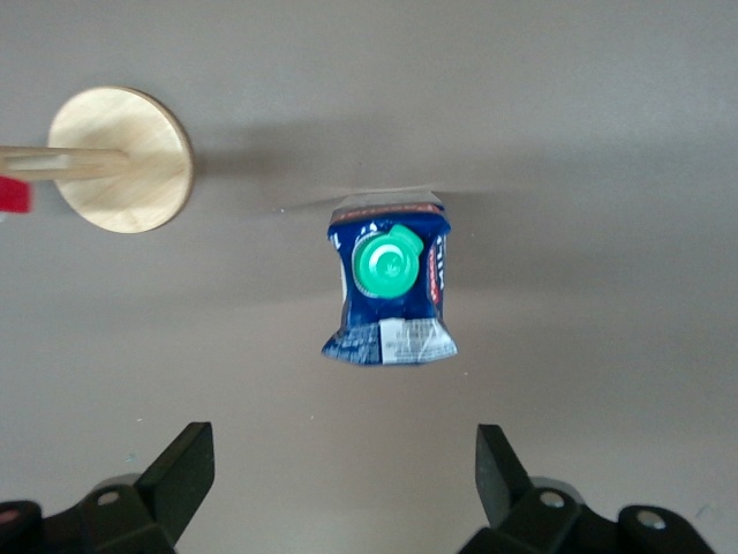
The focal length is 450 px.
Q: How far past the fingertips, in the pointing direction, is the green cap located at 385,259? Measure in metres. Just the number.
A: 0.055
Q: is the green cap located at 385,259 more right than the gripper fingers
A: yes
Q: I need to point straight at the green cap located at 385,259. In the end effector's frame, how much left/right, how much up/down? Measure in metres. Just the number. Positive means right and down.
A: 0.016, -0.069
